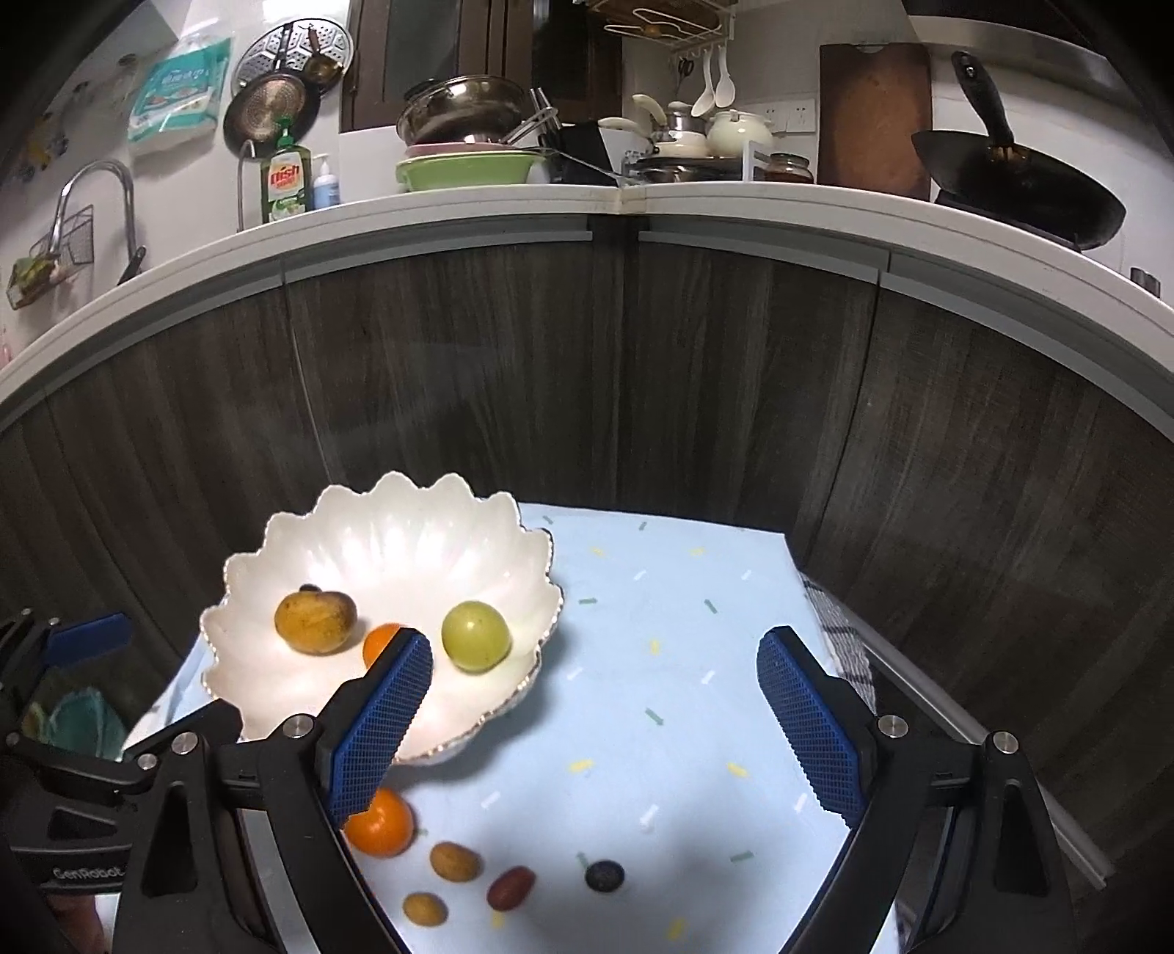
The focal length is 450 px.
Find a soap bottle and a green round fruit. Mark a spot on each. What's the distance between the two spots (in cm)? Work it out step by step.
Soap bottle: pixel (283, 200), depth ≈ 56.9 cm
Green round fruit: pixel (475, 634), depth ≈ 28.5 cm
Difference in the image plane ≈ 85.6 cm
Depth difference = 56.9 − 28.5 = 28.4 cm
Total distance = √(difference in the image plane² + depth difference²) = √(85.6² + 28.4²) = 90.2 cm
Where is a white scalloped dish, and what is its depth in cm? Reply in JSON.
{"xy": [409, 551], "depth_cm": 38.8}
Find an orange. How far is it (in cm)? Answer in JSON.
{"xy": [385, 829], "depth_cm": 18.3}
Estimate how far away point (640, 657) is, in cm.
32.2
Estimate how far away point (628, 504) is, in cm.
76.3
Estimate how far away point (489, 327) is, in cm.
53.4
